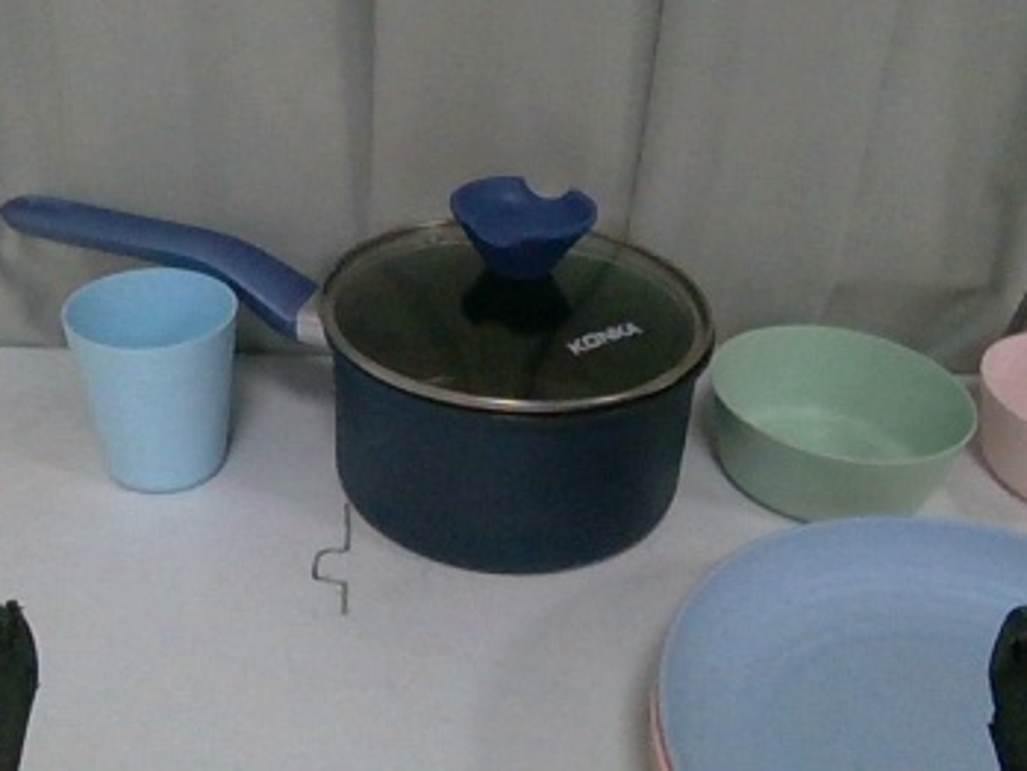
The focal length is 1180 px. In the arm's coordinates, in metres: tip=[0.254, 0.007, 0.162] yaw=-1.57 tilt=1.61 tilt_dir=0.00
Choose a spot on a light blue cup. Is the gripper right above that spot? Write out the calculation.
Light blue cup: at (163, 378)
Where the gripper would land: below the picture
Offset right in the picture ≈ -0.094 m
Offset up in the picture ≈ 0.364 m
Picture right, in the arm's axes = (cos(yaw), sin(yaw)) = (cos(-1.57), sin(-1.57)) = (0.001, -1.000)
Picture up, in the arm's axes = (-sin(yaw), cos(yaw)) = (1.000, 0.001)
Move = offset right × picture right + offset up × picture up = -0.094 × (0.001, -1.000) + 0.364 × (1.000, 0.001) = (0.364, 0.094) m
Target = tip + move = (0.254, 0.007) + (0.364, 0.094) = (0.618, 0.101) m
Distance to move = √(0.364² + 0.094²) = 0.376 m
Lined up (within 0.02 m)? 0.376 ≥ 0.02, so no
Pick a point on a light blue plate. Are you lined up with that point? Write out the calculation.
Light blue plate: at (825, 681)
Where the gripper would land: below the picture
Offset right in the picture ≈ 0.166 m
Offset up in the picture ≈ 0.249 m
Picture right, in the arm's axes = (cos(yaw), sin(yaw)) = (cos(-1.57), sin(-1.57)) = (0.001, -1.000)
Picture up, in the arm's axes = (-sin(yaw), cos(yaw)) = (1.000, 0.001)
Move = offset right × picture right + offset up × picture up = 0.166 × (0.001, -1.000) + 0.249 × (1.000, 0.001) = (0.249, -0.166) m
Target = tip + move = (0.254, 0.007) + (0.249, -0.166) = (0.503, -0.159) m
Distance to move = √(0.249² + (-0.166)²) = 0.299 m
Lined up (within 0.02 m)? 0.299 ≥ 0.02, so no
